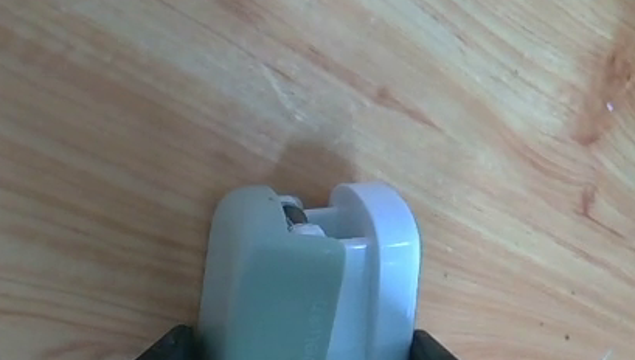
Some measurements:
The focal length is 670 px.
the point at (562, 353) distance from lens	206 millimetres
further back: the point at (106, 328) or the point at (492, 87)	the point at (492, 87)
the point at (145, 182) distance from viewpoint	135 millimetres
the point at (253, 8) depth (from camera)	134 millimetres
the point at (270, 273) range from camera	119 millimetres
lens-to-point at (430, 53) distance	154 millimetres
